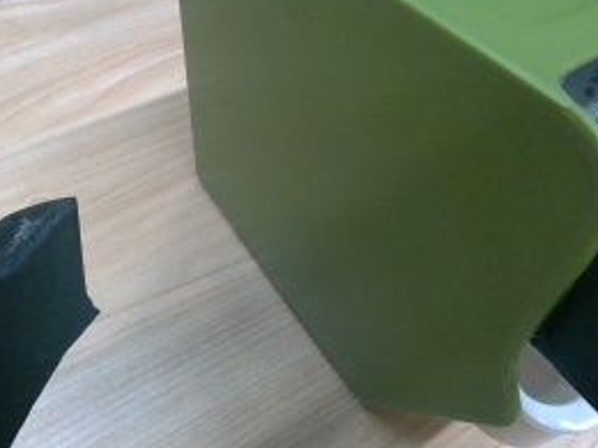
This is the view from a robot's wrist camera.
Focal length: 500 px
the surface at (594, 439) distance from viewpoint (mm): 171
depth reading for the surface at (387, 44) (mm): 88
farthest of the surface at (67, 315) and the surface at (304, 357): surface at (304, 357)
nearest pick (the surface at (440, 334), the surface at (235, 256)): surface at (440, 334)
